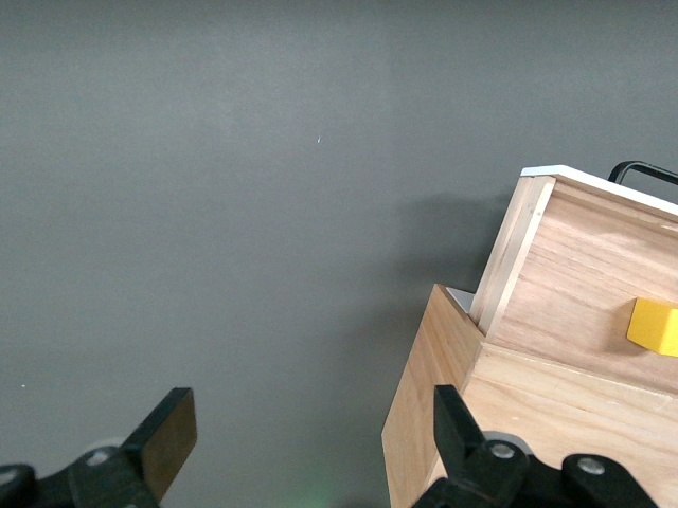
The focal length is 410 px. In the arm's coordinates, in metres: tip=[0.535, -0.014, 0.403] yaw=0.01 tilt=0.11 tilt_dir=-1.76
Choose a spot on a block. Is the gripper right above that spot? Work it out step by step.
Block: pixel (653, 328)
Going straight down, the gripper lands at: (341, 244)
Error right in the image ~ 0.331 m
Error up in the image ~ -0.072 m
Image right, in the arm's axes = (cos(yaw), sin(yaw)) = (cos(0.01), sin(0.01)) = (1.000, 0.010)
Image up, in the arm's axes = (-sin(yaw), cos(yaw)) = (-0.010, 1.000)
Move = error right * image right + error up * image up = 0.331 * (1.000, 0.010) + (-0.072) * (-0.010, 1.000) = (0.332, -0.069) m
Goal = tip + move = (0.535, -0.014) + (0.332, -0.069) = (0.867, -0.083) m
Length of the move = sqrt(0.332**2 + (-0.069)**2) = 0.339 m
Lined up (within 0.02 m)? 0.339 >= 0.02, so no
